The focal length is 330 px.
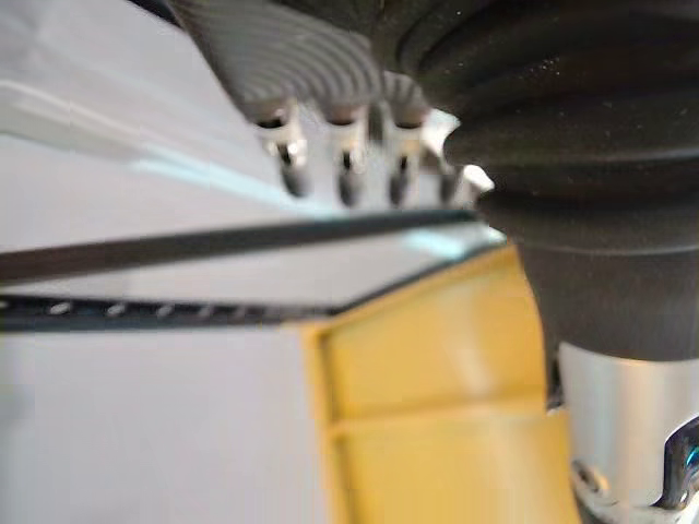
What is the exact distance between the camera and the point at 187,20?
0.070m

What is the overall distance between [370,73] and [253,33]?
0.026m

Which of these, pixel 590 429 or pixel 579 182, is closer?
pixel 579 182

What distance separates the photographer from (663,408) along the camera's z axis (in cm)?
6.8

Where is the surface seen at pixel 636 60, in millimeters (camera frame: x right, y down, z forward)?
(38, -29, 45)

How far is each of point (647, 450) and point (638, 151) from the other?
66 mm

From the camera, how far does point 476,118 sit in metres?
0.065

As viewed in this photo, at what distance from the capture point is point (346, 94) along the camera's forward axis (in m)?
0.087

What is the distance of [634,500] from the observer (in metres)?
0.078

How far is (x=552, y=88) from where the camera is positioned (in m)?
0.051

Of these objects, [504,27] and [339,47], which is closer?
[504,27]

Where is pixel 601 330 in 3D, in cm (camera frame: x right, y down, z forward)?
(4.9, 1.2, 6.8)

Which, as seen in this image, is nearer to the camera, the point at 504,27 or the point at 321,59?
the point at 504,27

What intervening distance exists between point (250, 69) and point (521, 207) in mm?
68

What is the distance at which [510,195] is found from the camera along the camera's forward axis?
66 millimetres

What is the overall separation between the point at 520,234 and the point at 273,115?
7.5 cm

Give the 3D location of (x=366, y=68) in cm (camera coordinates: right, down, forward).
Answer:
(0.2, -4.6, 7.6)

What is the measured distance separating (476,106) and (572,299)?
0.043 metres

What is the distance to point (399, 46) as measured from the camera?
62 mm

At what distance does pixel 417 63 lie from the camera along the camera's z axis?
63mm
